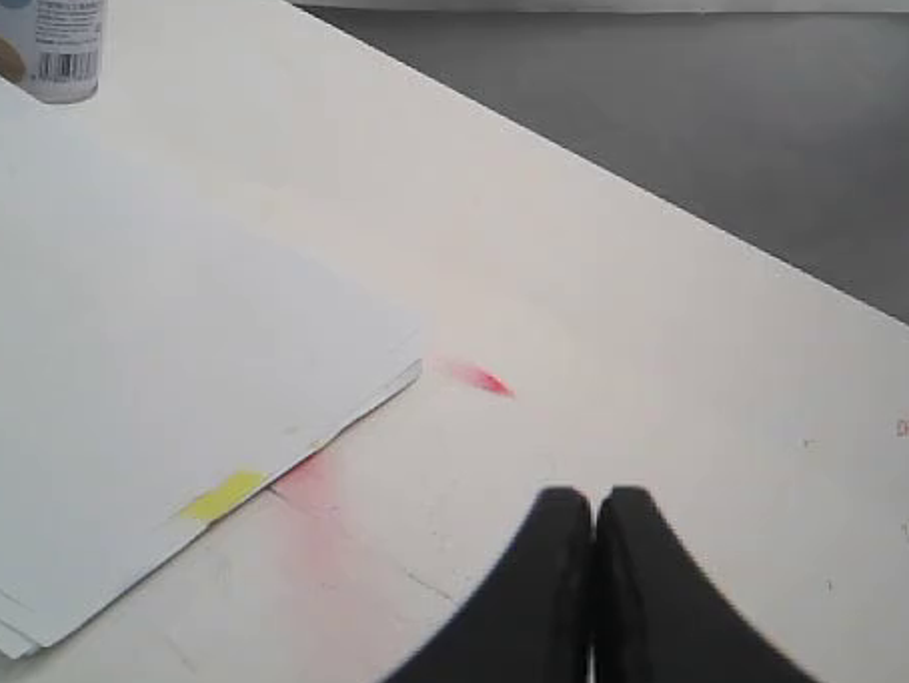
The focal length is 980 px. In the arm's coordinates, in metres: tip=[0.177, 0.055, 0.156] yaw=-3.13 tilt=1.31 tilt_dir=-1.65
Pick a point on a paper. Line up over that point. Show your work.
Paper: pixel (111, 355)
Where the gripper would land: below the image
Error right in the image ≈ -0.121 m
Error up in the image ≈ 0.220 m
Image right, in the arm's axes = (cos(yaw), sin(yaw)) = (cos(-3.13), sin(-3.13)) = (-1.000, -0.012)
Image up, in the arm's axes = (-sin(yaw), cos(yaw)) = (0.012, -1.000)
Move = error right × image right + error up × image up = -0.121 × (-1.000, -0.012) + 0.220 × (0.012, -1.000) = (0.124, -0.219) m
New position = tip + move = (0.177, 0.055) + (0.124, -0.219) = (0.301, -0.164) m
Length of the move = √(0.124² + (-0.219)²) = 0.252 m
Lined up before moving (within 0.02 m)? 0.252 ≥ 0.02, so no
